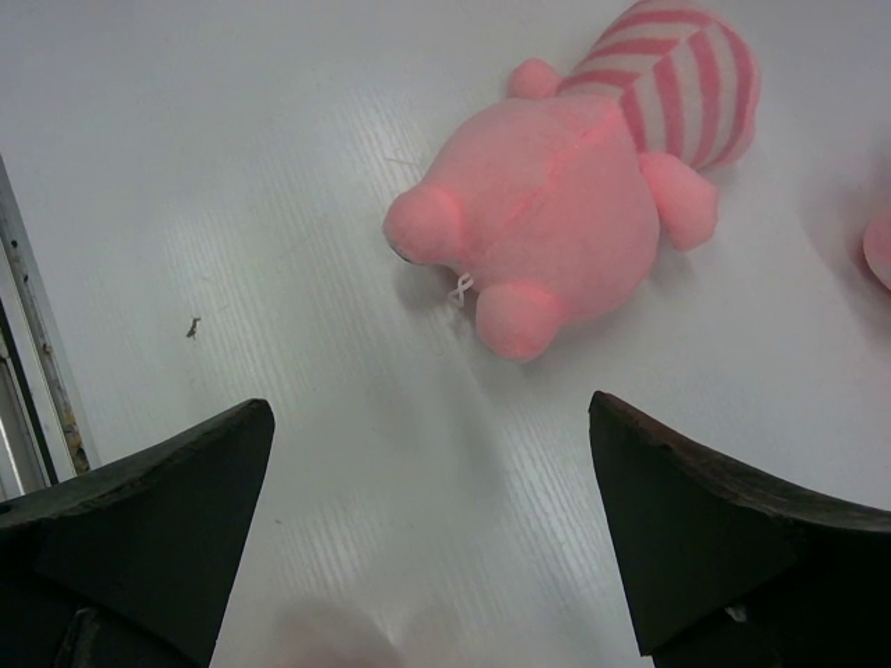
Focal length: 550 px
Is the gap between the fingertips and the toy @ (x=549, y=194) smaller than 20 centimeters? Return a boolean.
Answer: True
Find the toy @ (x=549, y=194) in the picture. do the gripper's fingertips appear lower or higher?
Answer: Lower
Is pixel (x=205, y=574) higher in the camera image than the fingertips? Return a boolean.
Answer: False
